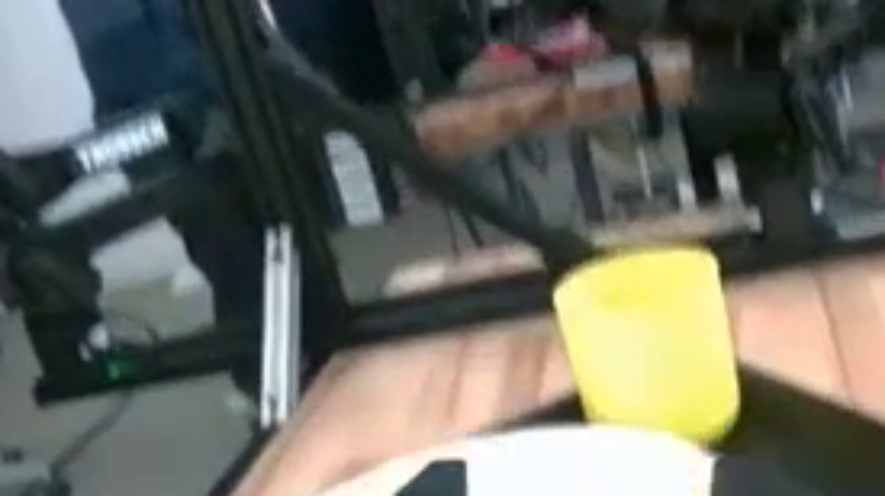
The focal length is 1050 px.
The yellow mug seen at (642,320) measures 8 centimeters across.
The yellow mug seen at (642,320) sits 52 centimeters from the camera.
